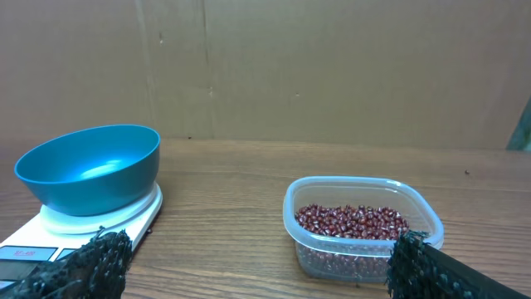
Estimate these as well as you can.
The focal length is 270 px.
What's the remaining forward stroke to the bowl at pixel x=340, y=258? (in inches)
4.7 in

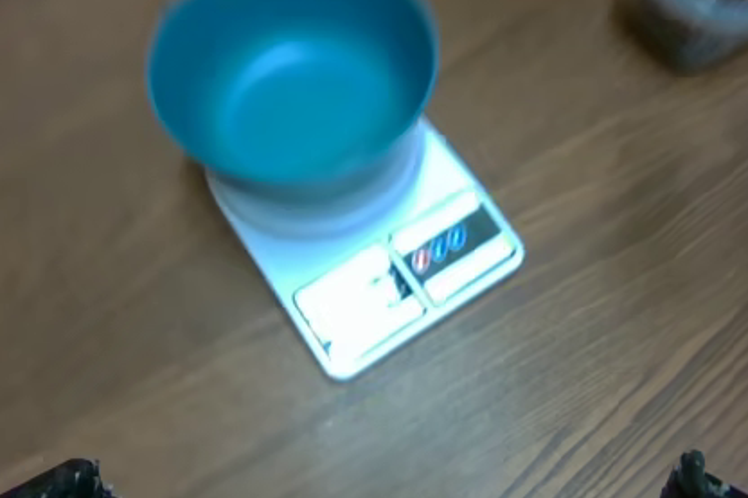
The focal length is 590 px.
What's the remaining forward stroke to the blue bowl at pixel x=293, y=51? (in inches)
14.4 in

